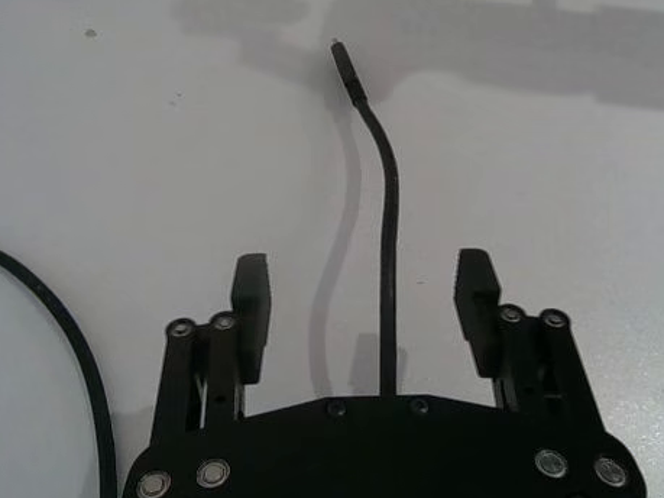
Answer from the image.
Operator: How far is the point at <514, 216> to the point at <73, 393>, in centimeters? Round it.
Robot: The distance is about 18 cm.
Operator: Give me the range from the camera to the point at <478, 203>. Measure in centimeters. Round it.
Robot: I'd estimate 24 cm.
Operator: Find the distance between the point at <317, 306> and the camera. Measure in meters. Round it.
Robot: The depth is 0.21 m.
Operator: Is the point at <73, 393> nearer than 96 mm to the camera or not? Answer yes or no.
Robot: No.
